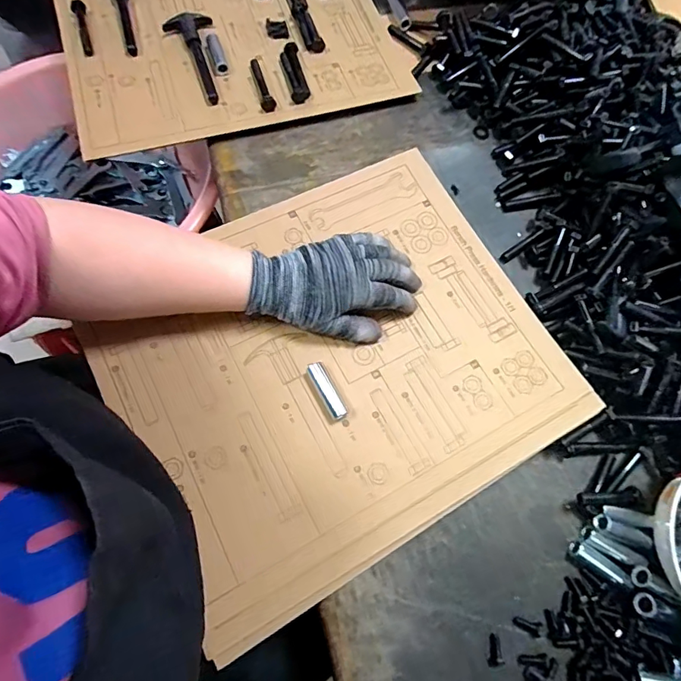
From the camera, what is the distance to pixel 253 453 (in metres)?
0.374

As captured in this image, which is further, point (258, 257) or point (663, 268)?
point (663, 268)

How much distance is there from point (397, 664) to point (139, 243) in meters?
0.369

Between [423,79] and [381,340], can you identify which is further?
[423,79]

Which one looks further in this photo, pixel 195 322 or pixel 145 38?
pixel 145 38

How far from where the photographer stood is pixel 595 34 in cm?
53.0

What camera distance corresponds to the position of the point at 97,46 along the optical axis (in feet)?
1.646

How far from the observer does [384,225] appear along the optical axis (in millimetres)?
459

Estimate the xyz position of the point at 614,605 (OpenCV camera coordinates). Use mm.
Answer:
(216, 209, 372)

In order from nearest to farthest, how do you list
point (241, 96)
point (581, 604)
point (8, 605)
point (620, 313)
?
point (8, 605) → point (581, 604) → point (620, 313) → point (241, 96)

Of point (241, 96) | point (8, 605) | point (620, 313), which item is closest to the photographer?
point (8, 605)

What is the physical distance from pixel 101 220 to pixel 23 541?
0.712ft

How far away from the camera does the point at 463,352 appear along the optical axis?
1.385 feet

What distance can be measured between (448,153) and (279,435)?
36.7cm

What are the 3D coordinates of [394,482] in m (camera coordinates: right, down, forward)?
(0.044, 0.114, 0.374)

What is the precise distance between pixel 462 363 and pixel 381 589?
19.9 centimetres

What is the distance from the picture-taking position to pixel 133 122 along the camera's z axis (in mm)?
470

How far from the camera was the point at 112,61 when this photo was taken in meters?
0.500

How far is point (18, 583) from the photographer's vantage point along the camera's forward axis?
206 millimetres

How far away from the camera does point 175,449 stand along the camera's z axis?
367 millimetres

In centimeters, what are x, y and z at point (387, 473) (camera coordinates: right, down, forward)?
(3.8, 10.8, 37.7)

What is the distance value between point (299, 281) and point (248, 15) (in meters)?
0.399

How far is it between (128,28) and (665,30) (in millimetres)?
635
